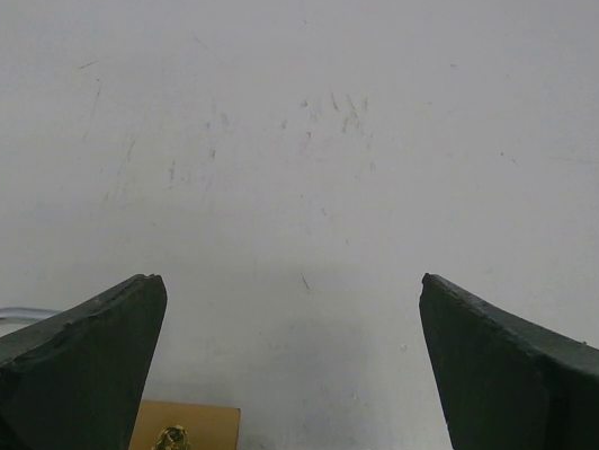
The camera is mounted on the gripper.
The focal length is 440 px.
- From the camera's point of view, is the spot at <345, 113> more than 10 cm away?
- yes
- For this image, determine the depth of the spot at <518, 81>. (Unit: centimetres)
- 31.7 cm
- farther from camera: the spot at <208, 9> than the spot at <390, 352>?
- yes
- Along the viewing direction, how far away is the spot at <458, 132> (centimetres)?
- 28.4 cm
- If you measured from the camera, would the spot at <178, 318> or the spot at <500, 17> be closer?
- the spot at <178, 318>
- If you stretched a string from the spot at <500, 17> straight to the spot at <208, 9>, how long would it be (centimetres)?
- 22.9 cm
